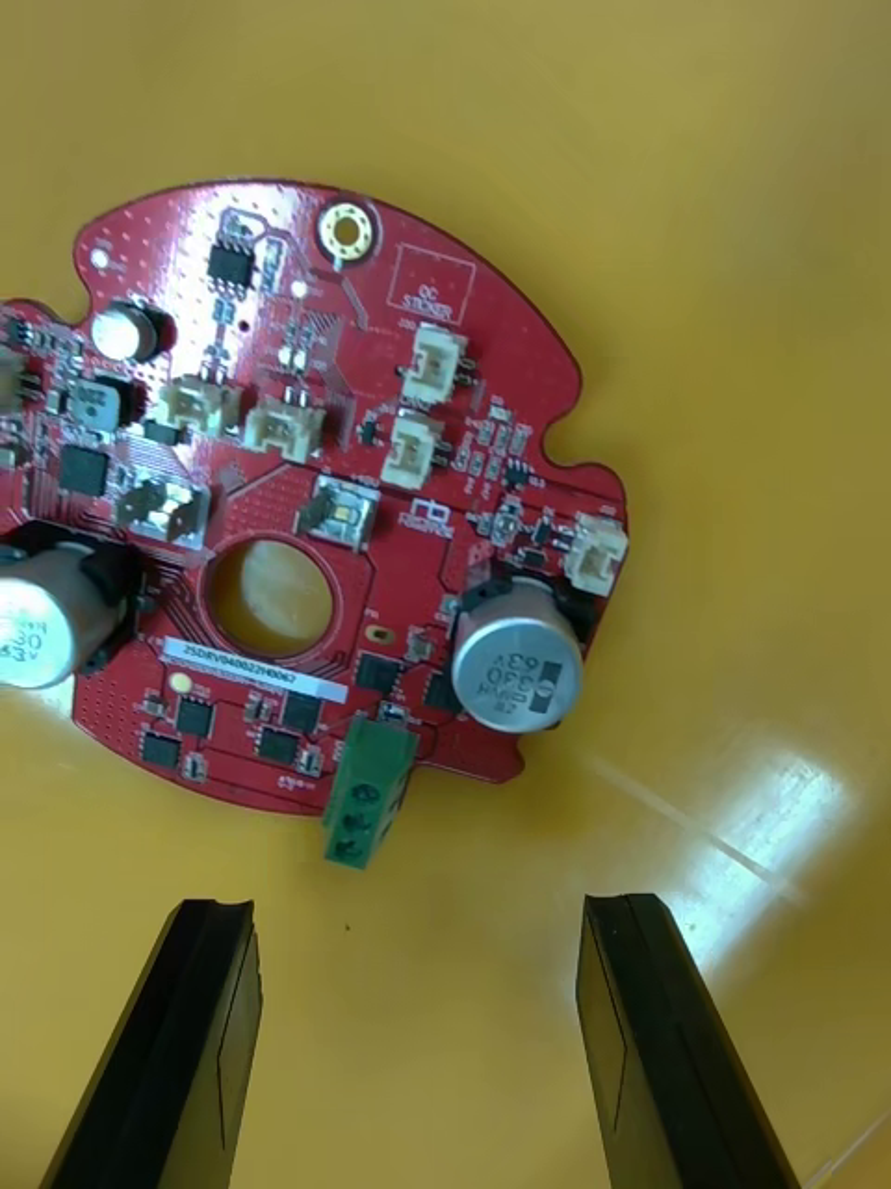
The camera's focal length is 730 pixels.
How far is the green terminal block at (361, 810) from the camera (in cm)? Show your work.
Physical size: about 2.0 cm
Edges: (346, 865), (386, 726)
Size in pixels = sqrt((386 - 346)^2 + (865 - 726)^2) = 145 px
Distance from the camera = focal length * physical size / size in pixels = 730 * 2.0 / 145 = 10.1 cm
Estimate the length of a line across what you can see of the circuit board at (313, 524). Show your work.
Physical size: about 9.0 cm
Edges: (313, 186), (313, 812)
Size in pixels = 812 - 186 = 626 px
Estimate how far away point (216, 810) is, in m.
0.121
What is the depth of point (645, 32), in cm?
9.5
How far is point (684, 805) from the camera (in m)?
0.118
